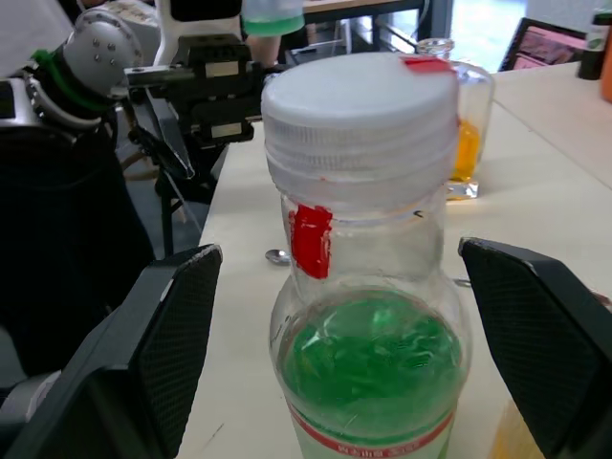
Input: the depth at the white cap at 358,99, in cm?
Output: about 6.5 cm
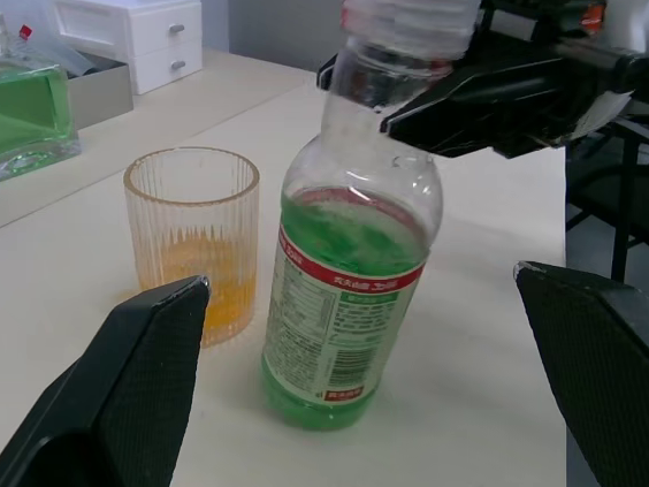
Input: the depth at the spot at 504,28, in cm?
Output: about 17.7 cm
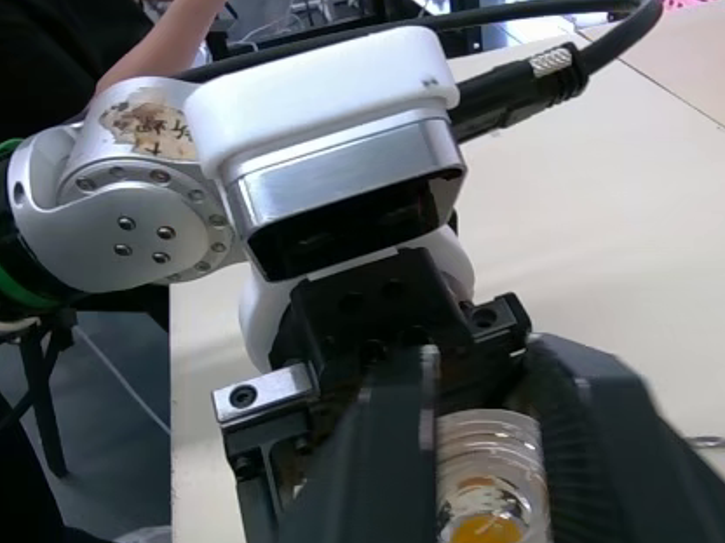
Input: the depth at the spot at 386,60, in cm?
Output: about 11.2 cm
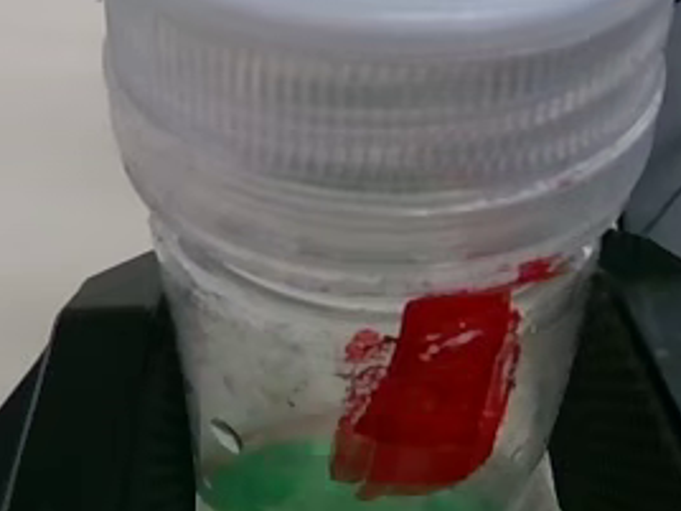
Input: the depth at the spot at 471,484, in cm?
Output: about 8.0 cm
